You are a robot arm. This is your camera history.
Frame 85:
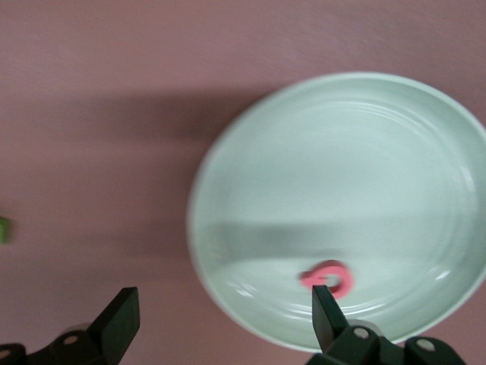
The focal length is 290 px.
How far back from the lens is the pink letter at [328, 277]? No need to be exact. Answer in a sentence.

The photo places the pink letter at [328, 277] at a depth of 22 cm.

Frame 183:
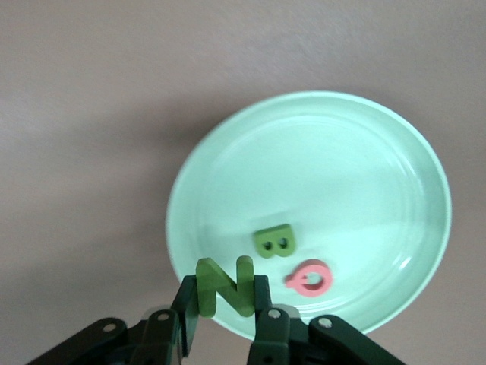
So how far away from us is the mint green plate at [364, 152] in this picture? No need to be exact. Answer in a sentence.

The photo places the mint green plate at [364, 152] at a depth of 21 cm.

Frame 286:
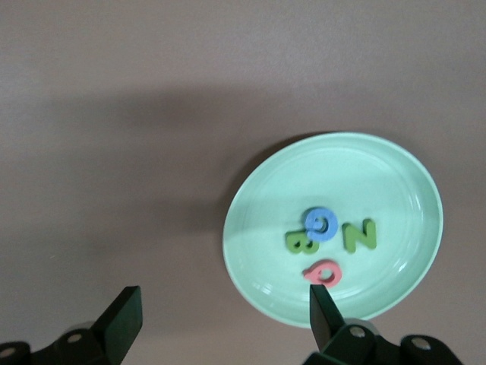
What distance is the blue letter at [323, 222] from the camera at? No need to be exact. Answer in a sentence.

The photo places the blue letter at [323, 222] at a depth of 28 cm.

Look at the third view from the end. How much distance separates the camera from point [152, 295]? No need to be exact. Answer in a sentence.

The distance between the camera and point [152, 295] comes out to 24 cm.

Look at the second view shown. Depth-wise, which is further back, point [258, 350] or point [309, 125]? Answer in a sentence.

Of point [258, 350] and point [309, 125], the more distant from the viewpoint is point [309, 125].

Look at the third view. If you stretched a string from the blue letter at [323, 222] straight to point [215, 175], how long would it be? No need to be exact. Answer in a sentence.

The blue letter at [323, 222] and point [215, 175] are 11 cm apart.

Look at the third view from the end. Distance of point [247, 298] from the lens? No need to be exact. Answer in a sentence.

The estimated depth of point [247, 298] from the camera is 22 cm.

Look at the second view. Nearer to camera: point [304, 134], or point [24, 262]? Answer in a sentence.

Between point [24, 262] and point [304, 134], the nearer to the camera turns out to be point [304, 134].

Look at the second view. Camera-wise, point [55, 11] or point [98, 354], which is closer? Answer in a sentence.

Of point [55, 11] and point [98, 354], the lower depth value goes to point [98, 354].

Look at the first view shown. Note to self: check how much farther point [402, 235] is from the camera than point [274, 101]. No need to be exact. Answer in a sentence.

The depth gap between point [274, 101] and the farther point [402, 235] is 4 cm.

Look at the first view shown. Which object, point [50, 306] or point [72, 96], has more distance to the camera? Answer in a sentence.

Between point [50, 306] and point [72, 96], the object deeper in the scene is point [50, 306].

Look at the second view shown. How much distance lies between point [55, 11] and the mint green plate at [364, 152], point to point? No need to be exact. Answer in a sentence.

The vector from point [55, 11] to the mint green plate at [364, 152] has a length of 23 cm.

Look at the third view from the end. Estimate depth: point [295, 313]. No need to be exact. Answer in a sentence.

By my estimate, point [295, 313] is 23 cm from the camera.

